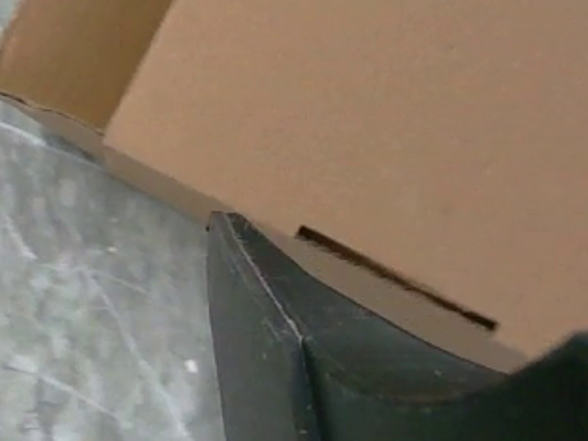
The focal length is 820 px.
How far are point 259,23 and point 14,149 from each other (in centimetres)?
10.5

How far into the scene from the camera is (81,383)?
280 mm

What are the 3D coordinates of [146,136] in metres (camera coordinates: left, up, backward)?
(0.042, 0.024, -0.228)

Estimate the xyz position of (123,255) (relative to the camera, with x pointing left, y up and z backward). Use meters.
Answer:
(0.060, -0.012, -0.285)

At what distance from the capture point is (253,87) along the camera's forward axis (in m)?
0.235

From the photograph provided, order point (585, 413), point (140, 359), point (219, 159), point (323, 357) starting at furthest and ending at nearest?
1. point (140, 359)
2. point (219, 159)
3. point (323, 357)
4. point (585, 413)

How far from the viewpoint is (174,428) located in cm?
28.5

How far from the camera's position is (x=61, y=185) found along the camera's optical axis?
28.3 cm

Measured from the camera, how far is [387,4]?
244 mm

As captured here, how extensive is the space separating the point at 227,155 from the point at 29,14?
82 mm

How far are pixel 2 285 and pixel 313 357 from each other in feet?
0.716

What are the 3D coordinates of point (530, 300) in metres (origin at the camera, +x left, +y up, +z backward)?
(-0.062, -0.021, -0.244)

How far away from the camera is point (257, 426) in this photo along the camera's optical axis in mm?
100

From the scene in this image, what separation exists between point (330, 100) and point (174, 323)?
10.0 cm

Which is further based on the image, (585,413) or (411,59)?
(411,59)

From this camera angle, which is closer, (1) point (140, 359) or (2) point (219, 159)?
(2) point (219, 159)

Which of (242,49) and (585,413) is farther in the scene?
(242,49)

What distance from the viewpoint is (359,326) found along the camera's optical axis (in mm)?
96

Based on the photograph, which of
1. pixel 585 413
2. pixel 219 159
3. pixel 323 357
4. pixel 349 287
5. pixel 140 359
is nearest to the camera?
pixel 585 413

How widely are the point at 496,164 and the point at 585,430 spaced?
8.34 inches

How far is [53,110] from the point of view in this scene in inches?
9.98

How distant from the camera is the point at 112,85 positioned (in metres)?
0.269

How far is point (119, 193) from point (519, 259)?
0.130 metres
